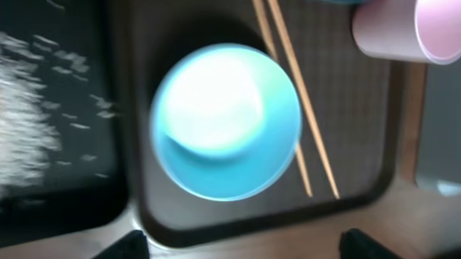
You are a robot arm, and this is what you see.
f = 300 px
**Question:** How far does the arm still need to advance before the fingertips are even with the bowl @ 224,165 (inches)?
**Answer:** 6.7 inches

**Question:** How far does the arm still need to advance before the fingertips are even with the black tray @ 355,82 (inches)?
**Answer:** 9.9 inches

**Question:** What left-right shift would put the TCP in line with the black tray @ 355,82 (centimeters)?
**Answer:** 12.3 centimeters to the right

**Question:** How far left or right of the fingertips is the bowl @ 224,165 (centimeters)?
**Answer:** 1.6 centimeters to the left

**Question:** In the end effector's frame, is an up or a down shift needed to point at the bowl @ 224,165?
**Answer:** down

